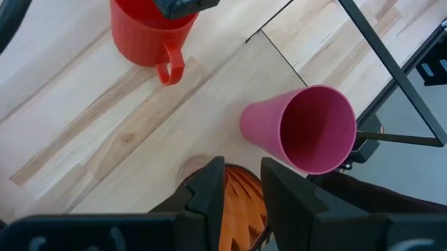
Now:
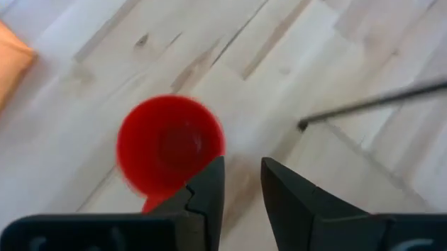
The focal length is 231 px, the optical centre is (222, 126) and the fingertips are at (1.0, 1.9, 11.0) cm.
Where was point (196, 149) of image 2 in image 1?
[161, 33]
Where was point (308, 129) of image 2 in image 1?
[249, 40]
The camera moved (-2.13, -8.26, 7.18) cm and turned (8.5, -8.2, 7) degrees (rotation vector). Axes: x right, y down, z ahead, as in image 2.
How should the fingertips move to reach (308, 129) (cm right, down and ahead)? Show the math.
Match in image 1: (249, 40)
Lens distortion: small
With the camera's turn undone = (249, 40) rotated by (-8.5, 8.2, -7) degrees = (273, 71)
Parallax in y = 71 - 129 = -58 px
Pixels from centre = 71 - 126 = -55 px
Depth = (focal length * move down - pixels from centre * move ahead) / parallax = (231 * (-8.26) - (-55) * 7.18) / (-58) = (-1908.06 - (-394.9)) / (-58) = -1513.16 / (-58) = 26.1 cm
Right of the camera = (x - centre x) * depth / focal length = (308 - 222) * 26.1 / 231 = 9.7 cm
Down from the camera = (y - centre y) * depth / focal length = (129 - 126) * 26.1 / 231 = 0.3 cm
Offset = (right, down, depth) - fingertips = (9.7, 0.3, 26.1) - (1.0, 1.9, 11.0) = (8.7, -1.6, 15.1) cm
Between the fingers? no
